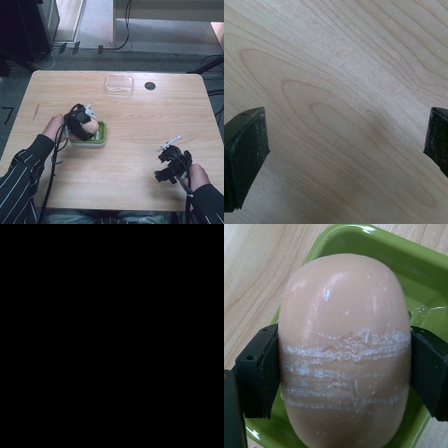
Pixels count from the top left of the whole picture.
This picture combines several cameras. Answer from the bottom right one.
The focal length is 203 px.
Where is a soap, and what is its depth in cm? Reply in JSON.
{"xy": [343, 350], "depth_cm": 6.9}
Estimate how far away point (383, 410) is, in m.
0.073
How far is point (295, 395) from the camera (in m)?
0.075
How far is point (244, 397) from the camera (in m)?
0.070
